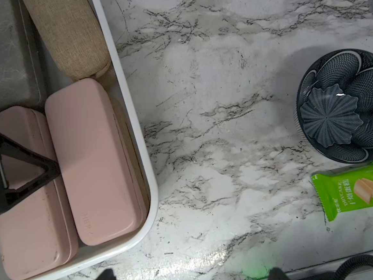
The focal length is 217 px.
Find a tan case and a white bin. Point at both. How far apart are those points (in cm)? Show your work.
Tan case: at (61, 20), depth: about 23.5 cm
White bin: at (98, 259), depth: about 22.4 cm
Gap in the image plane: about 24.1 cm
Depth gap = 23.5 - 22.4 = 1.1 cm
Distance = sqrt(gap in the image plane^2 + depth gap^2) = sqrt(24.1^2 + 1.1^2) = 24.1 cm
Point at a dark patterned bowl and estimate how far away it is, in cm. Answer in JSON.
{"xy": [353, 108], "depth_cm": 27.0}
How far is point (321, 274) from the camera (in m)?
0.280
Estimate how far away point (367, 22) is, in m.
0.298
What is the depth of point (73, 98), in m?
0.238
